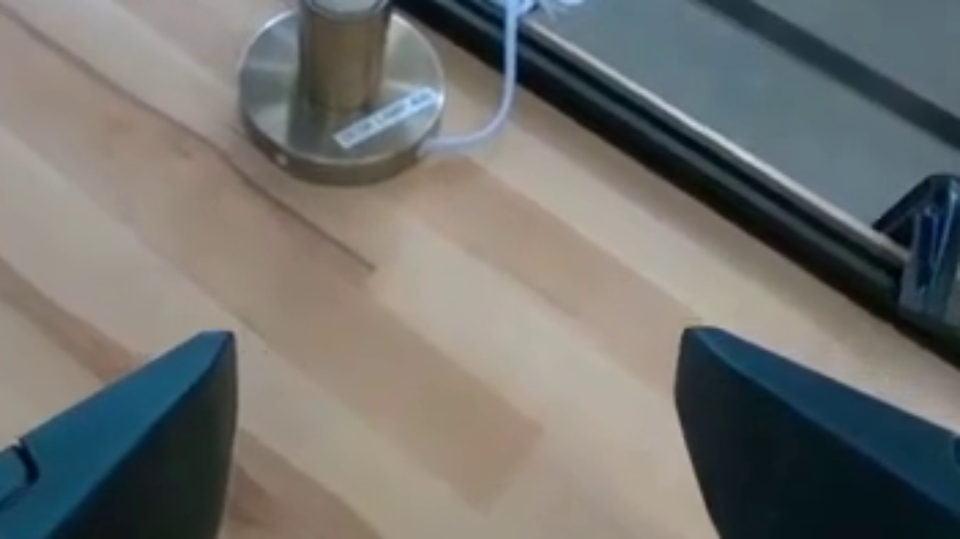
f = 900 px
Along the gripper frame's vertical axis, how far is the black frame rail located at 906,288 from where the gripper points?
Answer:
10.2 centimetres down.
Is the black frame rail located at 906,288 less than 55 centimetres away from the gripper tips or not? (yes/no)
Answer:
Yes.
